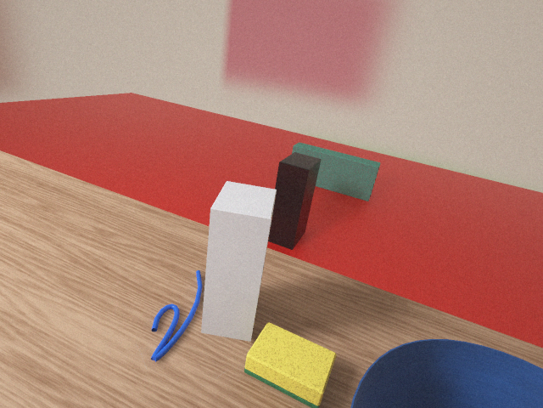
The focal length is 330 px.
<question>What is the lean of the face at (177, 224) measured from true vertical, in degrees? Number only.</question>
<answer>90</answer>
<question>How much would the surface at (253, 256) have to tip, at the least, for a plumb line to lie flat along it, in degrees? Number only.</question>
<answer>0</answer>
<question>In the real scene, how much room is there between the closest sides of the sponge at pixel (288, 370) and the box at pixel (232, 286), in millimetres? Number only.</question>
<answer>13</answer>
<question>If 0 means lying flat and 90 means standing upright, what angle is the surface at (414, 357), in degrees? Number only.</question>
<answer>80</answer>
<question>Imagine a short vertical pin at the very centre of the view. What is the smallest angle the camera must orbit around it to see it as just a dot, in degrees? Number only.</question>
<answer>65</answer>
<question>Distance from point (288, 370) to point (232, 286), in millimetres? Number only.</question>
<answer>108</answer>
